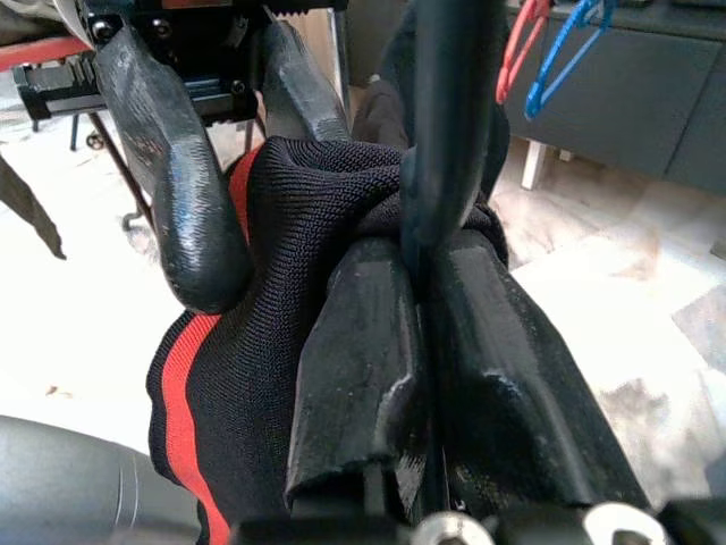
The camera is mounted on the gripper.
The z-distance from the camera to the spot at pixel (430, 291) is 7.4 cm.
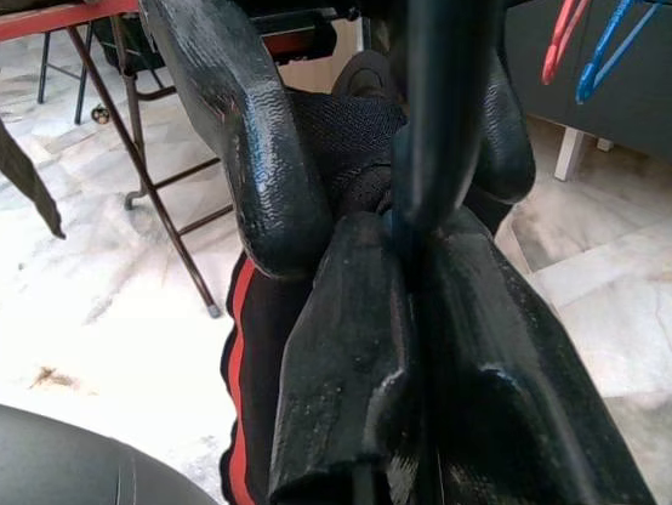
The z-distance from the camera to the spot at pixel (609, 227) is 110.9 cm.
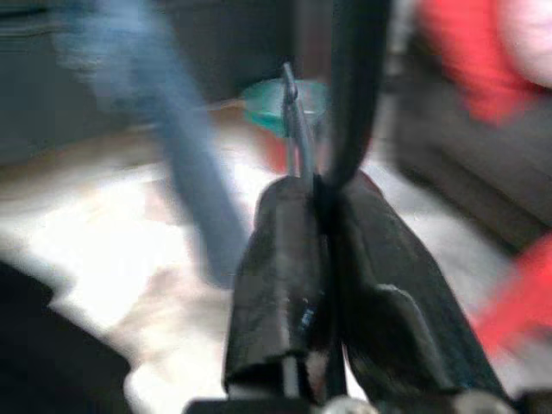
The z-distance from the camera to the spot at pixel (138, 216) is 101.0 cm.
